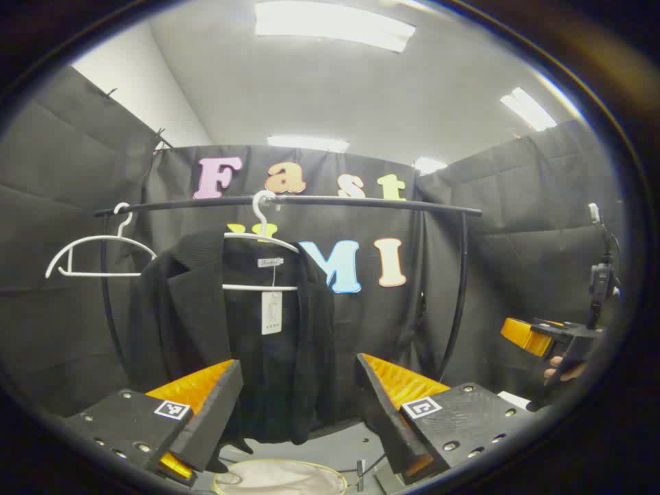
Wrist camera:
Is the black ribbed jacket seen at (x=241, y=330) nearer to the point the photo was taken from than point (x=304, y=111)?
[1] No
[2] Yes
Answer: [2] Yes
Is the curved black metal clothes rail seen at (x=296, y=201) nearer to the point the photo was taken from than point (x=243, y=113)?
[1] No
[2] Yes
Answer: [2] Yes
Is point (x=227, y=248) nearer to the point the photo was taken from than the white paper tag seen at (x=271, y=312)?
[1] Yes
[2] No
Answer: [1] Yes
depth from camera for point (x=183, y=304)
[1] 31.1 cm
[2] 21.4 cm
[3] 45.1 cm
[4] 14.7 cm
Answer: [2] 21.4 cm
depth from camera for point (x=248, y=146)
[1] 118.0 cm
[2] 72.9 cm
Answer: [1] 118.0 cm
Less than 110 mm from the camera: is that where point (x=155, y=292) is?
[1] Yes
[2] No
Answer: [2] No
